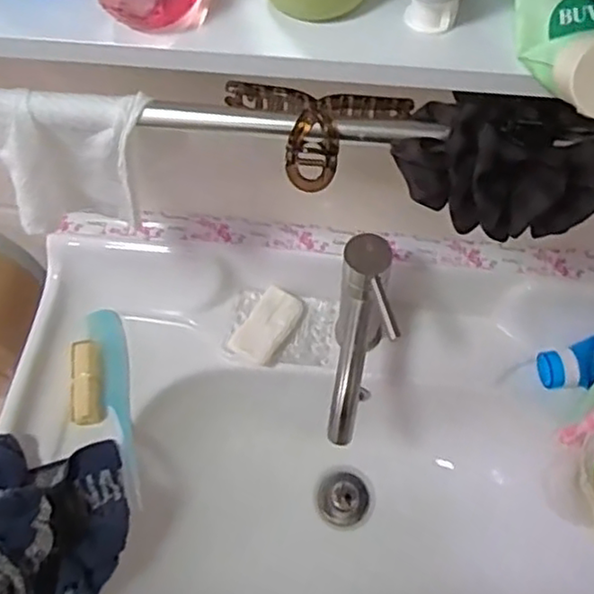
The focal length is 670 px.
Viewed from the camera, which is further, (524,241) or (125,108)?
(524,241)

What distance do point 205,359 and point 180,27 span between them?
0.43 meters

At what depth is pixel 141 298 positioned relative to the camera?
765 millimetres

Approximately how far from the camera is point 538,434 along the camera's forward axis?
2.397ft

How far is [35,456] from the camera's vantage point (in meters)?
0.70

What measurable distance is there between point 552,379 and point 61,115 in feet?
1.82

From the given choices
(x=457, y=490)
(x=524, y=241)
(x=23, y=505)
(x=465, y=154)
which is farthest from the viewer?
(x=457, y=490)

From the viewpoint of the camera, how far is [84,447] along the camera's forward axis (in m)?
0.70

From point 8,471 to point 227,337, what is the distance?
247 millimetres

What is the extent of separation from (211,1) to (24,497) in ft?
1.50

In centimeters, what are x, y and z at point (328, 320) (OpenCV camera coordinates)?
(3.6, 2.5, 76.0)

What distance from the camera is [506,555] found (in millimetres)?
754

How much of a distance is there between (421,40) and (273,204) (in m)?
0.36

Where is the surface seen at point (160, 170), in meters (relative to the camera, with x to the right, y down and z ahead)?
(-0.143, -0.133, 0.689)

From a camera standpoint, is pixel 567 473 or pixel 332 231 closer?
pixel 567 473

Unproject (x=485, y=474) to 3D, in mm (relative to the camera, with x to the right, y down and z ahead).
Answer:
(211, 196, 766)

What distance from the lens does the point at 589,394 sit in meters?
0.70

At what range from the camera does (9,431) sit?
0.69 metres

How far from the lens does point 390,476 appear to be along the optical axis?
81.0 cm

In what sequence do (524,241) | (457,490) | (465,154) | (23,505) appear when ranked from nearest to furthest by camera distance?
(465,154) < (23,505) < (524,241) < (457,490)

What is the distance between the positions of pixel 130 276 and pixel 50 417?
0.17 m

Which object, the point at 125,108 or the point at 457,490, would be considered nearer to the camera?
the point at 125,108

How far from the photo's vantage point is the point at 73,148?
18.81 inches
